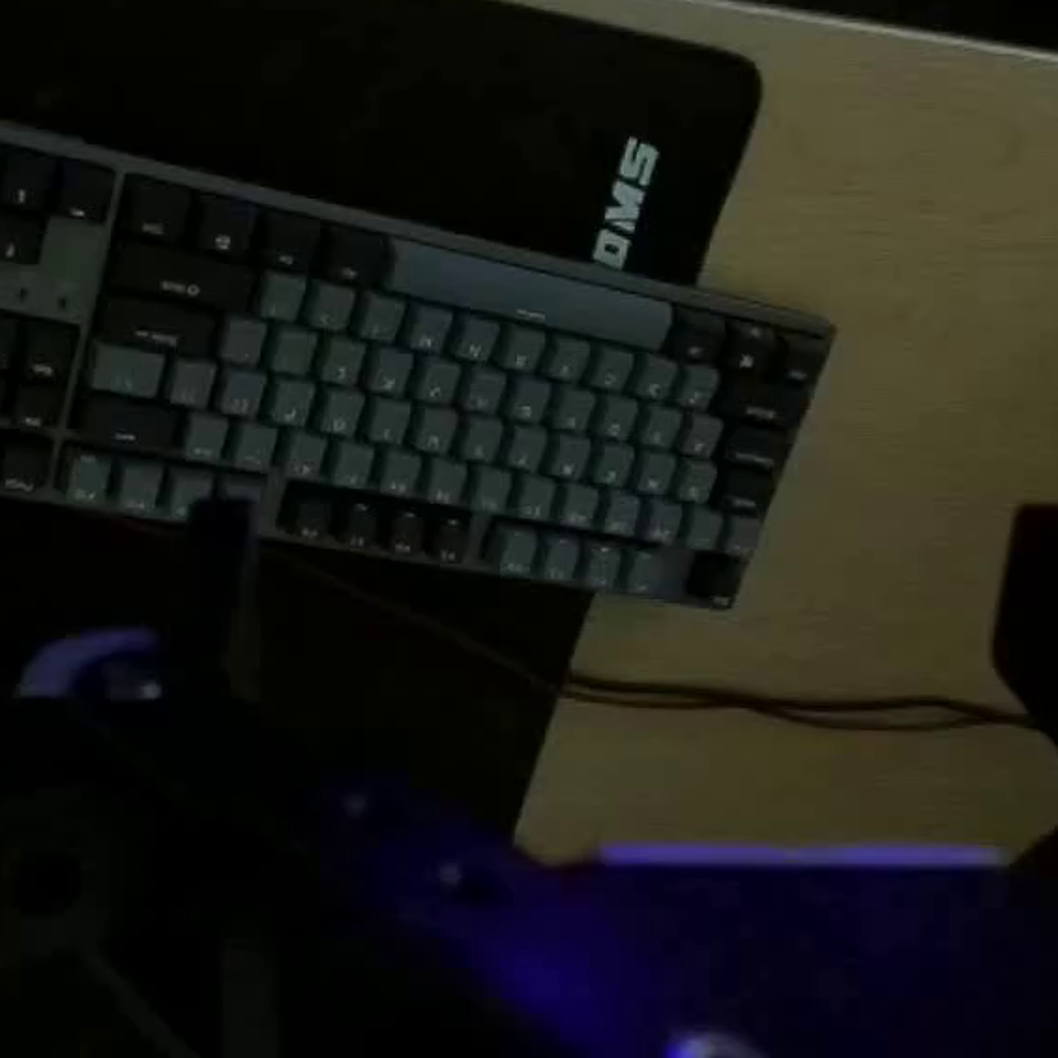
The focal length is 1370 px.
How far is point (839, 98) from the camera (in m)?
0.539
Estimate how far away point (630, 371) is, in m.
0.543
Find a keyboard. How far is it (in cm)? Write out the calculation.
Location: (484, 409)
Edge pixels: (318, 546), (382, 217)
Size in pixels = √((382 - 318)² + (546 - 217)²) = 335 px
True size ≈ 13.4 cm
Distance from the camera = focal length · true size / size in pixels = 1370 · 13.4 / 335 = 54.8 cm
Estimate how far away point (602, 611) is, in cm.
61.9
